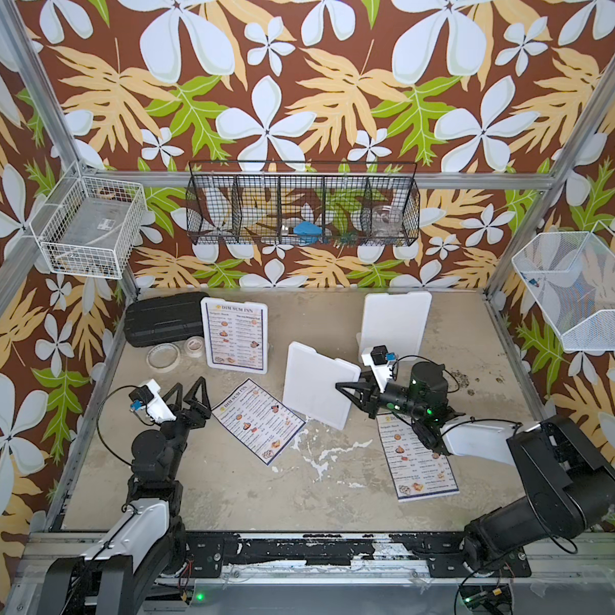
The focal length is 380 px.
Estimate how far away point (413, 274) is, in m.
1.23
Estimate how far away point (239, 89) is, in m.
0.80
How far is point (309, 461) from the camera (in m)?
0.88
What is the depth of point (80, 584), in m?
0.45
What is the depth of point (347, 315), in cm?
118.8
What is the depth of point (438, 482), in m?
0.85
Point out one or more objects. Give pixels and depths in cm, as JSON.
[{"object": "black plastic case", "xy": [150, 321], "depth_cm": 106.8}, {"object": "blue object in basket", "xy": [307, 232], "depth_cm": 95.8}, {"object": "white wire basket", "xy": [87, 225], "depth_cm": 86.4}, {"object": "black base rail", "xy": [201, 555], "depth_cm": 75.4}, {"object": "black wire basket", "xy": [253, 202], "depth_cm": 101.1}, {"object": "white mesh basket", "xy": [592, 292], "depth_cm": 84.1}]
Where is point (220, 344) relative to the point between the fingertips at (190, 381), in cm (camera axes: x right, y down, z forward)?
3.1, -7.2, 16.8
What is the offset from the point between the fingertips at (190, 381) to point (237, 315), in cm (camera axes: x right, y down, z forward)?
8.6, -14.6, 10.8
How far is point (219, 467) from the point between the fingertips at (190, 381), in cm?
22.4
